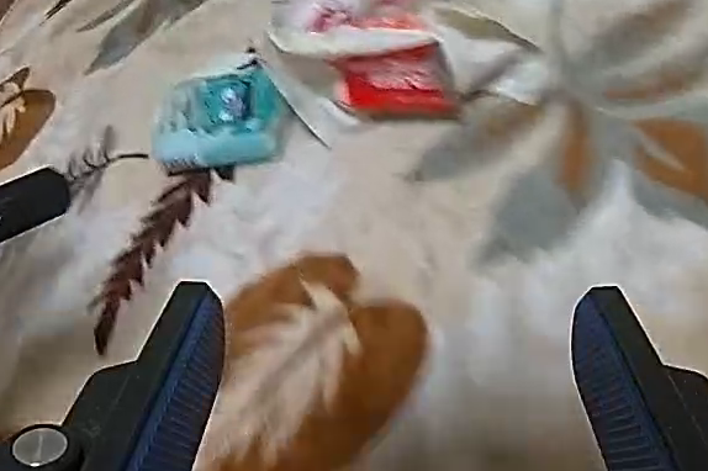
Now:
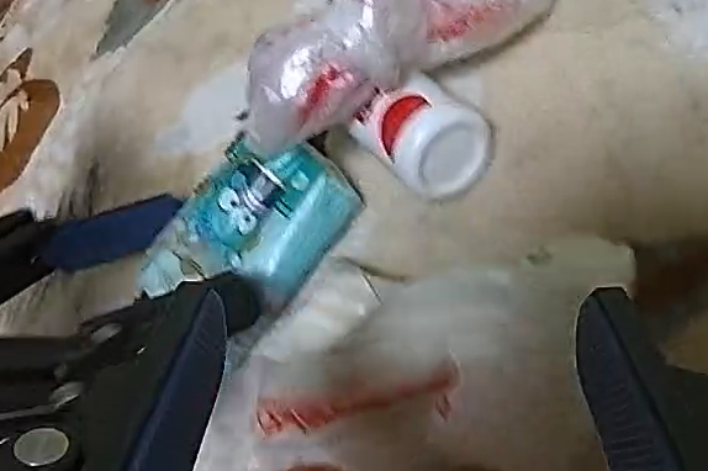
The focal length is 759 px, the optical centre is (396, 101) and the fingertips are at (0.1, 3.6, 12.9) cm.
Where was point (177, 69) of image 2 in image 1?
[179, 60]
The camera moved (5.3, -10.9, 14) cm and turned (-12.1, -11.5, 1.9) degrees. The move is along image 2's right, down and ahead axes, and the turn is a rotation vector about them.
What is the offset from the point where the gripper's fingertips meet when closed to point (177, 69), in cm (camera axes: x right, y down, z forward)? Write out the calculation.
Match in image 1: (179, 60)
Lens distortion: small
Without the rotation = (179, 60) rotated by (12.1, 11.5, -1.9) degrees = (329, -96)
Shift in y = -96 - 69 = -165 px
Pixels from centre = -96 - 101 = -197 px
Depth = (focal length × move down - pixels from centre × move ahead) / shift = (759 × (-10.9) - (-197) × 14) / (-165) = (-8273.1 - (-2758)) / (-165) = -5515.1 / (-165) = 33.4 cm
Right of the camera ≈ -10.0 cm
Down from the camera ≈ -1.5 cm
From the fingertips = (right, down, depth) - fingertips = (-10.0, -1.5, 33.4) - (0.1, 3.6, 12.9) = (-10.1, -5.1, 20.5) cm
Between the fingers? no
